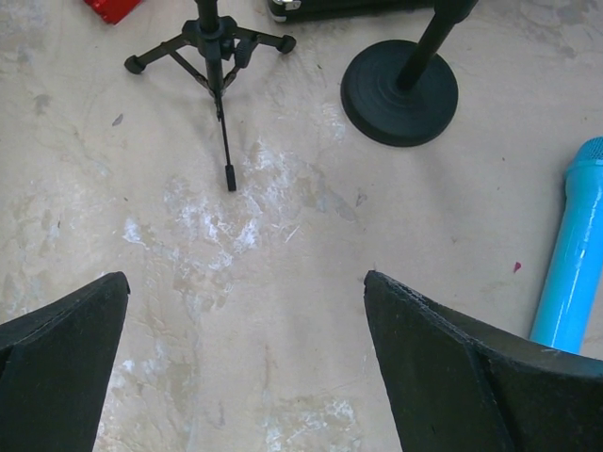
**How far is it from the fingertips to the blue microphone? Use inches.**
About 13.9in.

**Relative to the gripper, how far over to the left or right is the tripod stand located at (211, 33)? Use inches.**
1.0in to the left, roughly.

**Along the direction of approach, how far does the tripod stand located at (211, 33) lie ahead of the tips? Use inches.**
9.0in along the approach axis.

